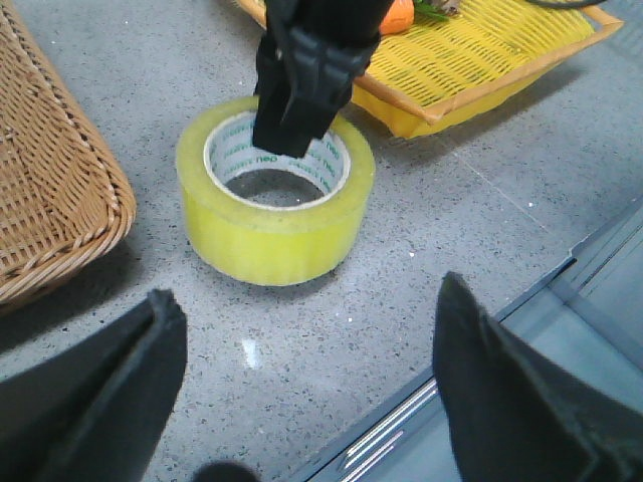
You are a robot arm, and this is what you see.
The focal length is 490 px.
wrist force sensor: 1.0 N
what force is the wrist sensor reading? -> 1.0 N
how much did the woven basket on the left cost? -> i can't tell what it cost from a photo.
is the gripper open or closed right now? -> the gripper looks open, with its jaws spread apart.
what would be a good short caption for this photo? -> gripper over a roll of tape
Let me know the depth of the spot at pixel (147, 162). Answer in cm. Number only. -> 37.9
Which is closer to the camera if you compare the spot at pixel (520, 240) and the inner cardboard at (236, 151)? -> inner cardboard at (236, 151)
What's the depth to the spot at pixel (508, 155) (cm)? Number only. -> 43.3
